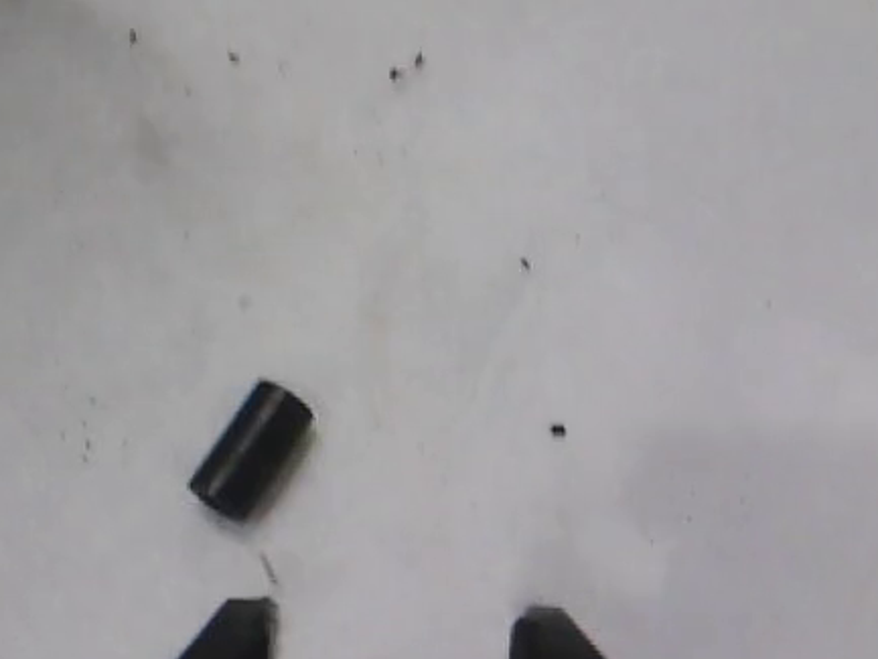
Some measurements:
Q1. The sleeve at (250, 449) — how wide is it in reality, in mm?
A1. 19 millimeters

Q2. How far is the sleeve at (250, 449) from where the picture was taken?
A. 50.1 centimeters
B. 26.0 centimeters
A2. B.

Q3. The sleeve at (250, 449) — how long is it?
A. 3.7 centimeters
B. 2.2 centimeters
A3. A.

